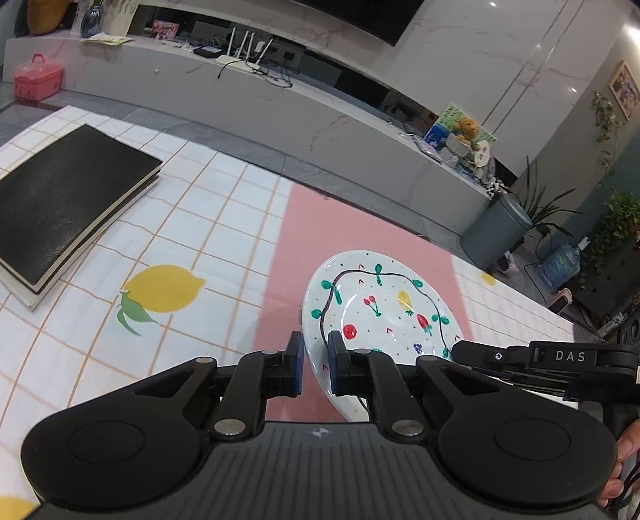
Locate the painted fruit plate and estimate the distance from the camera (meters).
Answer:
(380,308), 0.211 meters

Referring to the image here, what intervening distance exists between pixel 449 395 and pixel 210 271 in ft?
0.793

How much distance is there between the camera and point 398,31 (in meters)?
1.054

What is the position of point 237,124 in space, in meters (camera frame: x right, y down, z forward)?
(-0.375, -0.618, 1.250)

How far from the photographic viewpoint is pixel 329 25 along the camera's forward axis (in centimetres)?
113.2

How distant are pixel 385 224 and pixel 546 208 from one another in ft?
5.751

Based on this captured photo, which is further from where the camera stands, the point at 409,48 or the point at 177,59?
the point at 409,48

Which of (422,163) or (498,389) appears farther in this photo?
(422,163)

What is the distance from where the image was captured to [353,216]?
444mm

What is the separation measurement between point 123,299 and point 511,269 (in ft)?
6.290

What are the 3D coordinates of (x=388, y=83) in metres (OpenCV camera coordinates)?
(0.353, -0.904, 1.341)

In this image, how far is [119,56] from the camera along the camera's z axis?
3.075 ft

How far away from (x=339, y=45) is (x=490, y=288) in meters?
1.320

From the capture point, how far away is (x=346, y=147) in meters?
1.343

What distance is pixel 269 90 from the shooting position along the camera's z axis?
45.26 inches

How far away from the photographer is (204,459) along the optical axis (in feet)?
0.156

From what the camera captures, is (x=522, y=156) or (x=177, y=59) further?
(x=522, y=156)

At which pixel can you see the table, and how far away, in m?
[220,222], 0.314 m

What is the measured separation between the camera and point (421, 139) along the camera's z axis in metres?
1.532
